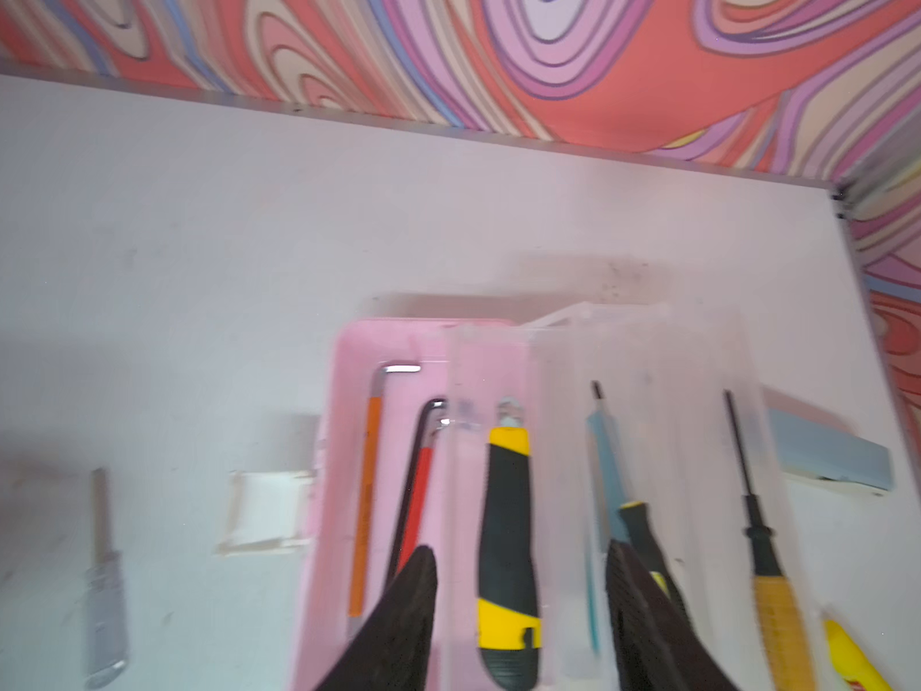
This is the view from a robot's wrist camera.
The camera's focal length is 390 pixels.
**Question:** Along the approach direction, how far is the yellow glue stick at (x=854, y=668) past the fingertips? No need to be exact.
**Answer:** About 4 in.

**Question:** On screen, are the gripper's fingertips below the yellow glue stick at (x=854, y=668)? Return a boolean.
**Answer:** False.

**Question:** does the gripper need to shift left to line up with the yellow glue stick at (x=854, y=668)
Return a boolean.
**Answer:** False

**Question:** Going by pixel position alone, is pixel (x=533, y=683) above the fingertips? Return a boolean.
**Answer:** False.

